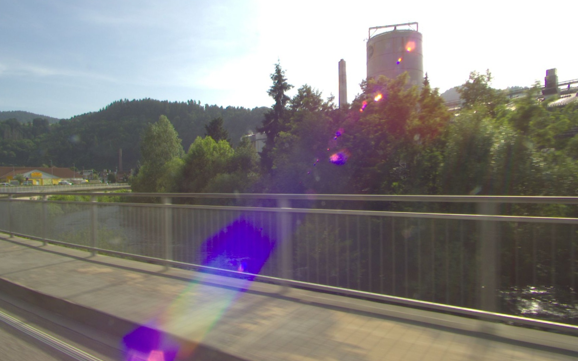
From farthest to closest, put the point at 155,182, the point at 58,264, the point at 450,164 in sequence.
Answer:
the point at 155,182
the point at 450,164
the point at 58,264

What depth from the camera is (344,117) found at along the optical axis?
99.8ft

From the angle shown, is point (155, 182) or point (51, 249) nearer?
point (51, 249)

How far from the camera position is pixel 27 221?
8654mm

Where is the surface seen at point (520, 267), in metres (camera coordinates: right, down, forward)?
(13.53, 4.92, 20.05)

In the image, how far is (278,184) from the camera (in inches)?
1083

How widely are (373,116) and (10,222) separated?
2529 centimetres

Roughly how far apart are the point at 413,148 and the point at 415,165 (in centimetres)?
283

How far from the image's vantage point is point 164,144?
51.8 m

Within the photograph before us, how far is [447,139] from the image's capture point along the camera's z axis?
24.9 meters

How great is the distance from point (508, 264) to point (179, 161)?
42739 millimetres

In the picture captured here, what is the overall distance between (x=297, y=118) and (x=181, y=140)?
101ft

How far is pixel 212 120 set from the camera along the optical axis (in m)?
65.0

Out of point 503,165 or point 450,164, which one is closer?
point 503,165

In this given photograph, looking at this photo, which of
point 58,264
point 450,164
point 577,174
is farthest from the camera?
point 450,164

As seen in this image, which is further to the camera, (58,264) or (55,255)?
(55,255)

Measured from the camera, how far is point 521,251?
18.2 m

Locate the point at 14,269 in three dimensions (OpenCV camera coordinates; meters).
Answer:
(-4.64, 1.45, 5.75)

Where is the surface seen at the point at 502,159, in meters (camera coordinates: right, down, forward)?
(12.43, -1.16, 20.12)

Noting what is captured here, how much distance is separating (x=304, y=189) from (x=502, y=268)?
1456 centimetres

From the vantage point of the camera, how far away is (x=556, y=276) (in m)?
18.5

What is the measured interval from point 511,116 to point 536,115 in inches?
141

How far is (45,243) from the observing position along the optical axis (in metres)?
7.98
